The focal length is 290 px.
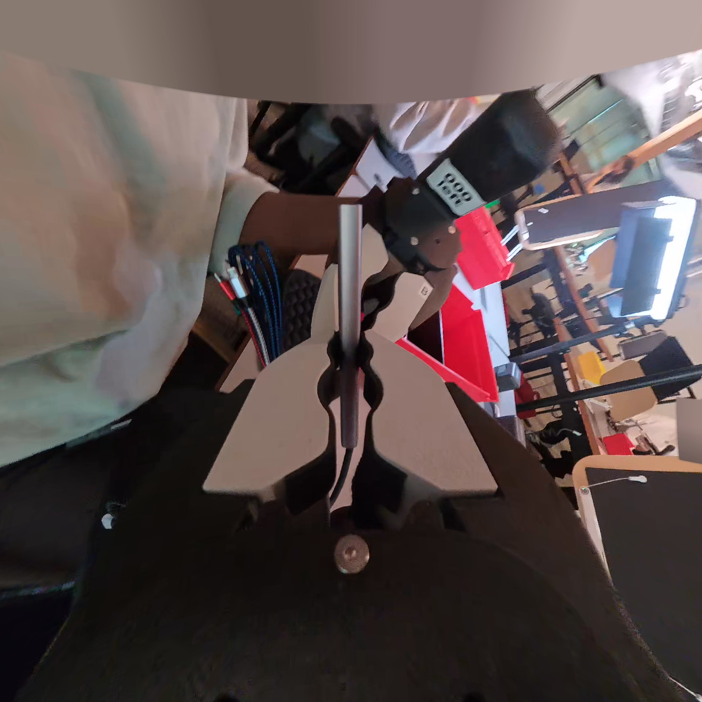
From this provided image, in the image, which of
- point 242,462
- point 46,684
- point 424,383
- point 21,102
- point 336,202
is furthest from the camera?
point 336,202

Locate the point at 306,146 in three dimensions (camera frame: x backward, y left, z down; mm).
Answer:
(-950, 143, -661)

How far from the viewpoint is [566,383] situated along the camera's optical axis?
6.551ft

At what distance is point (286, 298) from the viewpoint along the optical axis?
375mm

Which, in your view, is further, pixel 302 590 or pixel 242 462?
pixel 242 462

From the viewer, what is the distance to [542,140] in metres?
0.15

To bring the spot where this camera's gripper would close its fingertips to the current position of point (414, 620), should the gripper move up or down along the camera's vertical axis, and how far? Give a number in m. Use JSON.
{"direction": "down", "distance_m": 0.047}

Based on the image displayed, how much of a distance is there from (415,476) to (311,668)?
0.04 m

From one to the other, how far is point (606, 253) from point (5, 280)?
330.3cm

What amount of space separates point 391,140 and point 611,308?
0.77m

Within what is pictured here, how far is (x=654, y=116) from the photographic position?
14.639 ft

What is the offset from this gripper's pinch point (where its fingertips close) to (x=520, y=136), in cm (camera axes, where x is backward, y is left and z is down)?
(-0.2, -8.5, -9.9)

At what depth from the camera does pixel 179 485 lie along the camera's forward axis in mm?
64

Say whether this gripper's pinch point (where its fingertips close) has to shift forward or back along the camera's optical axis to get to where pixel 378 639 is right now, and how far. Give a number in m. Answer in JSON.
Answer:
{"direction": "back", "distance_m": 0.104}

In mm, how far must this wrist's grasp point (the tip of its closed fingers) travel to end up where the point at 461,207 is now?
145

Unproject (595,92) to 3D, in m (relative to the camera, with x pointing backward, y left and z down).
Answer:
(-4.479, -3.711, -3.928)

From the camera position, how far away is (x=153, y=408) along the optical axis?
244 millimetres

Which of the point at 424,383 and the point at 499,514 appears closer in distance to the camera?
the point at 499,514

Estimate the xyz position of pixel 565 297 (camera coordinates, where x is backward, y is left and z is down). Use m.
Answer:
(-2.333, -1.699, -0.421)

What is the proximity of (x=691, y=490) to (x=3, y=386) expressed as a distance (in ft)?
2.71

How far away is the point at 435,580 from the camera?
0.154 ft

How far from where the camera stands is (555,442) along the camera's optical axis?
97.33 inches

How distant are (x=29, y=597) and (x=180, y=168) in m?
0.44

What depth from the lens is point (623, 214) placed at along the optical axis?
845mm

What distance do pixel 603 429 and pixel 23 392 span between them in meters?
2.48

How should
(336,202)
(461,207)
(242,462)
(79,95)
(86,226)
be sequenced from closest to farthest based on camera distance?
(242,462), (79,95), (86,226), (461,207), (336,202)

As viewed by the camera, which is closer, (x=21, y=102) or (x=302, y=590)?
(x=302, y=590)
